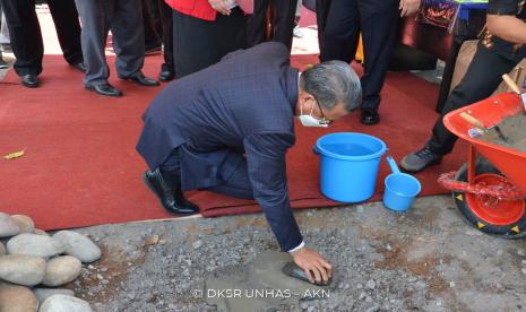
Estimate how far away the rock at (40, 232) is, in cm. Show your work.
Edge pixels: (34, 230), (49, 234)
Actual size ≈ 6.2 cm
Apparent size = sqrt((49 - 34)^2 + (234 - 230)^2) = 16 px
Focal length ≈ 460 px
Distance from the camera = focal length * actual size / apparent size = 460 * 6.2 / 16 = 178.2 cm
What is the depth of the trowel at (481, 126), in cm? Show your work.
Edge pixels: (459, 114), (507, 137)
Actual size ≈ 20.5 cm
Apparent size = sqrt((507 - 459)^2 + (137 - 114)^2) = 53 px
Distance from the camera = focal length * actual size / apparent size = 460 * 20.5 / 53 = 177.9 cm
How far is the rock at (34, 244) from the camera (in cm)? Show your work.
Edge pixels: (7, 241), (63, 249)
Actual size ≈ 20.5 cm
Apparent size = sqrt((63 - 7)^2 + (249 - 241)^2) = 57 px
Distance from the camera = focal length * actual size / apparent size = 460 * 20.5 / 57 = 165.4 cm
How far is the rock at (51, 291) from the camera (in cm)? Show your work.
Edge pixels: (36, 299), (73, 291)
Actual size ≈ 12.8 cm
Apparent size = sqrt((73 - 36)^2 + (299 - 291)^2) = 38 px
Distance from the camera = focal length * actual size / apparent size = 460 * 12.8 / 38 = 154.9 cm
